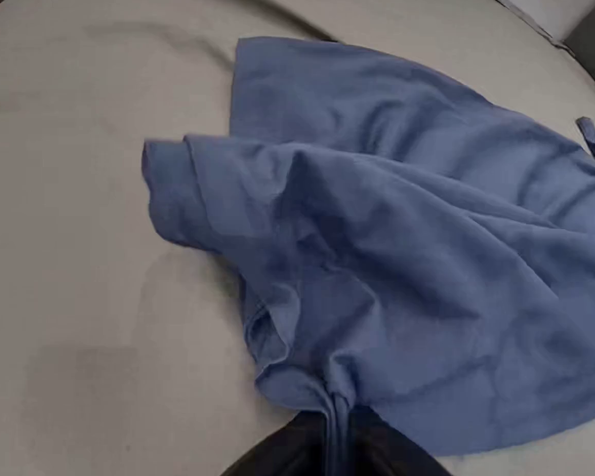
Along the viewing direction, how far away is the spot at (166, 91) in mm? The camera is 174 millimeters from the spot at (166, 91).
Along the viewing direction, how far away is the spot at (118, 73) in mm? The camera is 178 millimeters from the spot at (118, 73).
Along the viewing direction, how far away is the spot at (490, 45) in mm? The camera is 340 millimeters from the spot at (490, 45).
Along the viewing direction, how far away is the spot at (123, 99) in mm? The camera is 167 millimeters from the spot at (123, 99).
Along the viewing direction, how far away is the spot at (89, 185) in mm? The camera is 141 millimeters from the spot at (89, 185).
